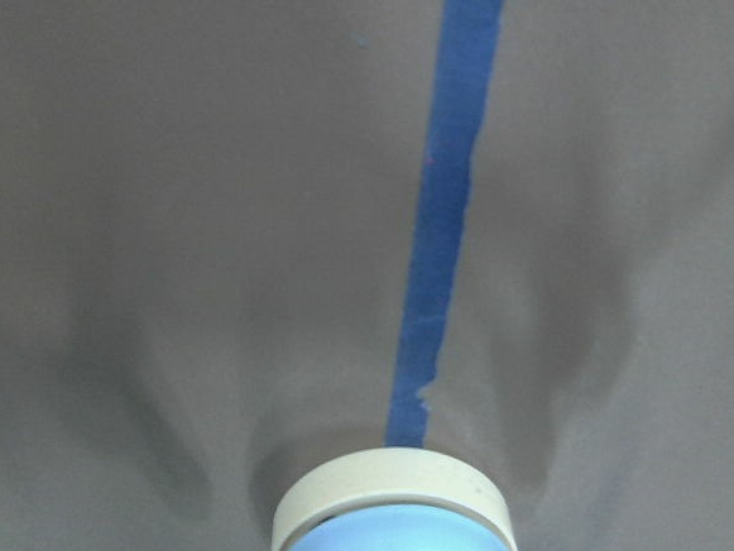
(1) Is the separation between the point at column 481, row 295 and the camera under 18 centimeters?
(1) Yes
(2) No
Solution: (1) Yes
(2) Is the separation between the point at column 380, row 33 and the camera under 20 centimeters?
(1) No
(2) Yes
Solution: (2) Yes
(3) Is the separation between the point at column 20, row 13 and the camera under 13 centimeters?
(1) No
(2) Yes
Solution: (2) Yes
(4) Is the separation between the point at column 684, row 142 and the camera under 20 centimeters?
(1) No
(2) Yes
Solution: (2) Yes
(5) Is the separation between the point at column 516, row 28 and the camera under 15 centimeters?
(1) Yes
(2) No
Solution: (1) Yes
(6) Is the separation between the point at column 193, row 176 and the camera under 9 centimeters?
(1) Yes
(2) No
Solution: (2) No
